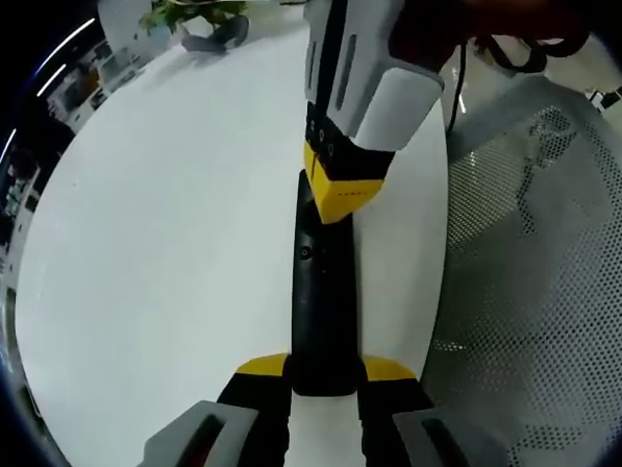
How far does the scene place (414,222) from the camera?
0.489 ft

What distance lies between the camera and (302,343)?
0.350ft

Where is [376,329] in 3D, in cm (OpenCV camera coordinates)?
(4.0, 5.9, 12.1)

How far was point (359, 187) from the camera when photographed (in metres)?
0.09

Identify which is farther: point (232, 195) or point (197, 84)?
point (197, 84)

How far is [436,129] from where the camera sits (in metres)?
0.19

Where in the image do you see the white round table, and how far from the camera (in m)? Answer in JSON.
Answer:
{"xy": [159, 239], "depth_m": 0.160}

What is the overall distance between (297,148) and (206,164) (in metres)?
0.09

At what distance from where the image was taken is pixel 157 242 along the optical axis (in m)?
0.16

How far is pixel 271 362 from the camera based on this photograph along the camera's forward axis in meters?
0.09

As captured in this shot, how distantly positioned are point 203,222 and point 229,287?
0.06 metres

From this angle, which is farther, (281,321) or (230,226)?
(230,226)

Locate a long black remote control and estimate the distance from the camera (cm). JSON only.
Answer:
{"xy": [321, 291], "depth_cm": 11.8}

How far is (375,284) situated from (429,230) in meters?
0.06

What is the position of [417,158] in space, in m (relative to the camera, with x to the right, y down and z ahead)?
(0.094, -0.068, 0.174)

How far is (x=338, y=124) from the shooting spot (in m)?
0.06

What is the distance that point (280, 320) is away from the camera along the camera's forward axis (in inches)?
5.07

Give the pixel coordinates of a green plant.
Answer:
[196, 15]

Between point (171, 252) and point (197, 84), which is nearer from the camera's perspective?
point (171, 252)

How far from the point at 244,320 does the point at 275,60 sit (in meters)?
0.38
